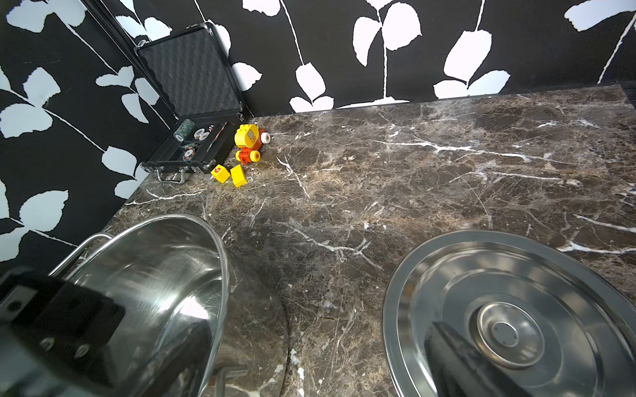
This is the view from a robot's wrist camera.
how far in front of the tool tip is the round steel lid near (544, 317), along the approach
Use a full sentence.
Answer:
Looking down the gripper's axis, the fingertips are behind the round steel lid near (544, 317) by 0.102 m.
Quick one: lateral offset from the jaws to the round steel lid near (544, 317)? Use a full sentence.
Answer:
I need to move sideways to line up with the round steel lid near (544, 317), and the move is 0.245 m right.
